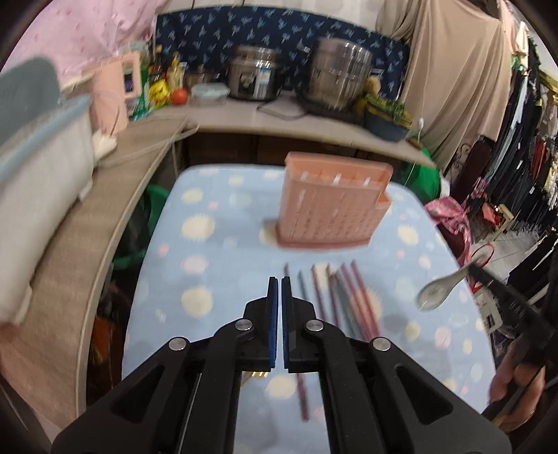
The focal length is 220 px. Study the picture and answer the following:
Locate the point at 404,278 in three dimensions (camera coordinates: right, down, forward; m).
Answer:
(0.237, 0.098, 0.350)

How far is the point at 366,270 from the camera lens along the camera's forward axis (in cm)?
35.4

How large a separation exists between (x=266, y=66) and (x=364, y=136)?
1.660 ft

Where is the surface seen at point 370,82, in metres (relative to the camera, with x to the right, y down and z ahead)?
(0.441, -0.701, 0.806)

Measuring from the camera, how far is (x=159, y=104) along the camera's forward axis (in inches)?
26.69

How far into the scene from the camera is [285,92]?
1071mm

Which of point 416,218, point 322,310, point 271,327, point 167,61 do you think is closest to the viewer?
point 271,327

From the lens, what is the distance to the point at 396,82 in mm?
896

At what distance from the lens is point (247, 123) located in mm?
650

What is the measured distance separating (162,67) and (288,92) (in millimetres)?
725

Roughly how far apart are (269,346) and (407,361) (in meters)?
0.049

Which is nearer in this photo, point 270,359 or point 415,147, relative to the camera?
point 270,359

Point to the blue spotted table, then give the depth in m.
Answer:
(216, 251), 0.339 m

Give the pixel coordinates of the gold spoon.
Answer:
(258, 374)

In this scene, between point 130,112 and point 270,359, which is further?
point 130,112

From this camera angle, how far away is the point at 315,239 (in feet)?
1.163

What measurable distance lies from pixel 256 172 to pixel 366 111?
25.39 inches

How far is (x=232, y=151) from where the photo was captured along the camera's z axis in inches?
31.18

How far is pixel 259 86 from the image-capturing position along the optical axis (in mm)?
765
